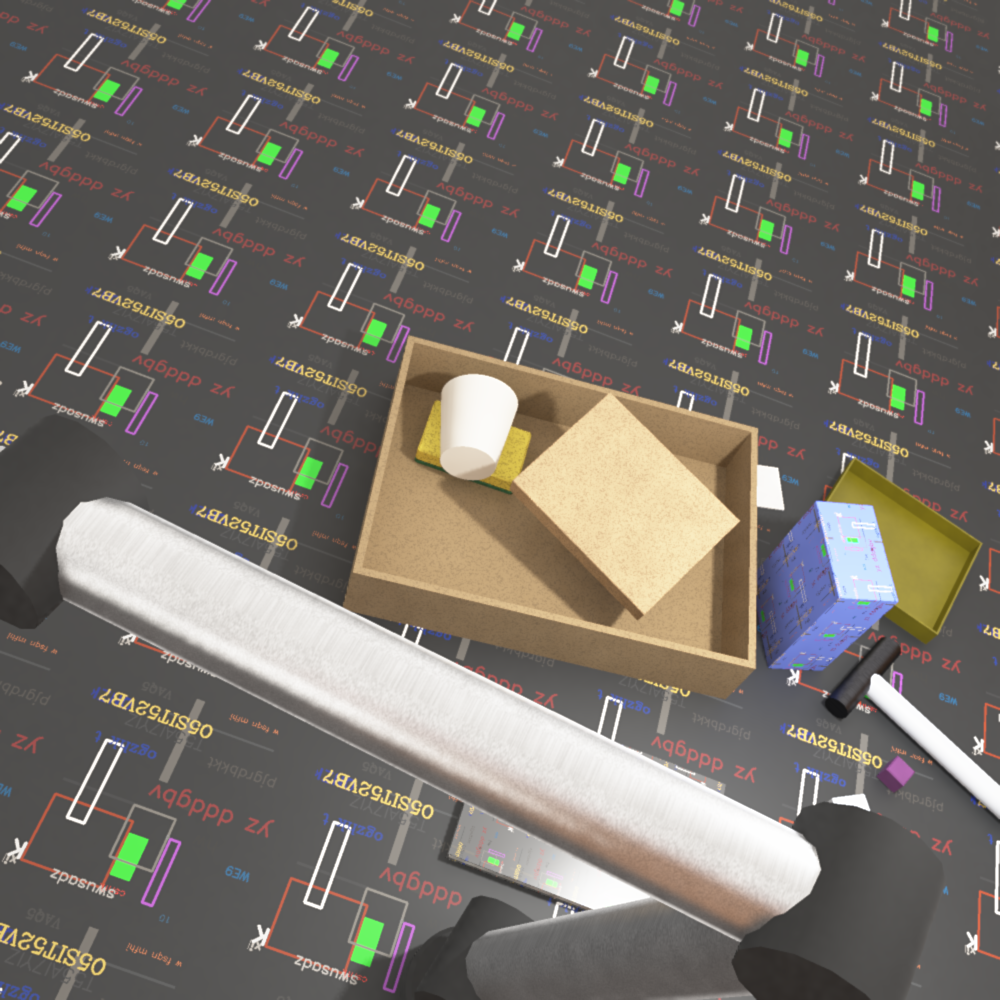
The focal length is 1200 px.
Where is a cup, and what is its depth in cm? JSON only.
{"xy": [474, 425], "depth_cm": 123.7}
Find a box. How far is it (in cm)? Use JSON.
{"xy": [823, 586], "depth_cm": 115.8}
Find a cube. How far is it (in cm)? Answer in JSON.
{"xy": [895, 774], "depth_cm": 119.9}
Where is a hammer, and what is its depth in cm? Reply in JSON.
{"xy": [908, 719], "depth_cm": 123.9}
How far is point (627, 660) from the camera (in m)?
1.18
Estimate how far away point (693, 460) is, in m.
1.38
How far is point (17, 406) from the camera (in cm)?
120.8
